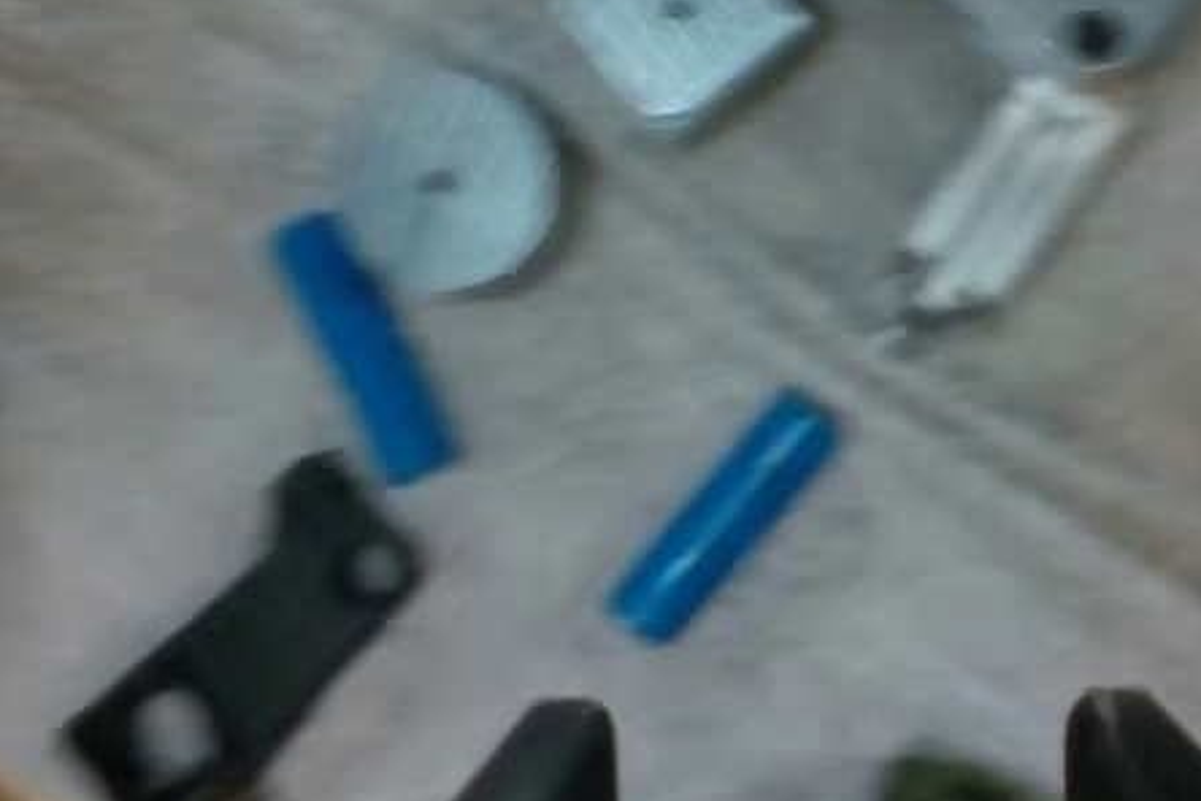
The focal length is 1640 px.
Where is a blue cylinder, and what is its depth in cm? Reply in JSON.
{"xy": [791, 439], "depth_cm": 36.0}
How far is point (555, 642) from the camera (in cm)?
38.3
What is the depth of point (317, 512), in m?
0.379
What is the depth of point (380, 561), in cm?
38.5
